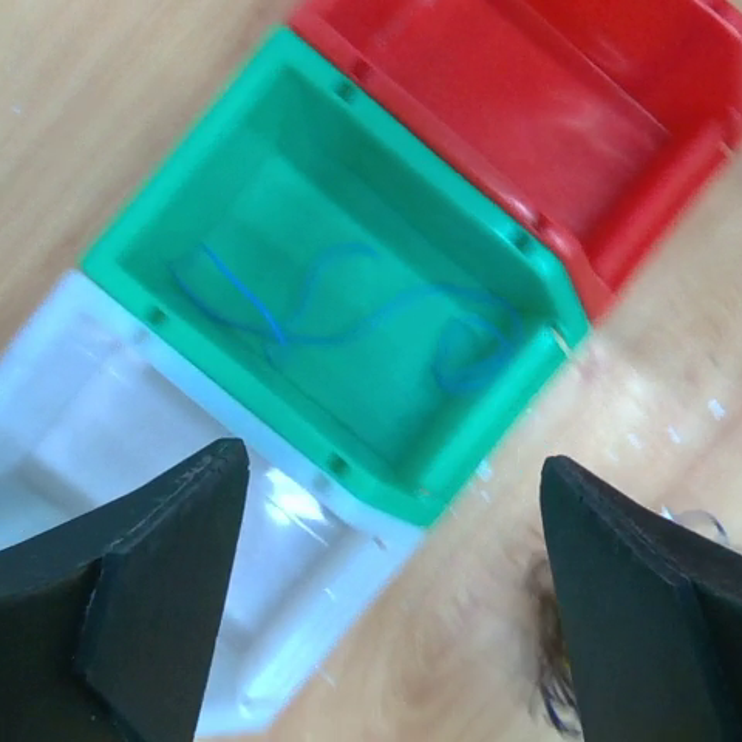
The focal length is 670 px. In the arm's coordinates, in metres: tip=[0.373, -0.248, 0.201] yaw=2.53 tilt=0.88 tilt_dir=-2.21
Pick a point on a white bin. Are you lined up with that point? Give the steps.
White bin: pixel (90, 410)
Spot straight below the gripper: (382, 418)
Offset right in the picture ≈ -0.143 m
Offset up in the picture ≈ 0.001 m
Picture right, in the arm's axes = (cos(yaw), sin(yaw)) = (cos(2.53), sin(2.53)) = (-0.819, 0.574)
Picture up, in the arm's axes = (-sin(yaw), cos(yaw)) = (-0.574, -0.819)
Move = offset right × picture right + offset up × picture up = -0.143 × (-0.819, 0.574) + 0.001 × (-0.574, -0.819) = (0.117, -0.083) m
Goal = tip + move = (0.373, -0.248) + (0.117, -0.083) = (0.490, -0.331) m
Length of the move = √(0.117² + (-0.083)²) = 0.143 m
Lined up (within 0.02 m)? 0.143 ≥ 0.02, so no
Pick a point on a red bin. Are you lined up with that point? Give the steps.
Red bin: pixel (577, 99)
Spot straight below the gripper: (382, 418)
Offset right in the picture ≈ 0.095 m
Offset up in the picture ≈ 0.162 m
Picture right, in the arm's axes = (cos(yaw), sin(yaw)) = (cos(2.53), sin(2.53)) = (-0.819, 0.574)
Picture up, in the arm's axes = (-sin(yaw), cos(yaw)) = (-0.574, -0.819)
Move = offset right × picture right + offset up × picture up = 0.095 × (-0.819, 0.574) + 0.162 × (-0.574, -0.819) = (-0.171, -0.078) m
Goal = tip + move = (0.373, -0.248) + (-0.171, -0.078) = (0.202, -0.326) m
Length of the move = √((-0.171)² + (-0.078)²) = 0.188 m
Lined up (within 0.02 m)? 0.188 ≥ 0.02, so no
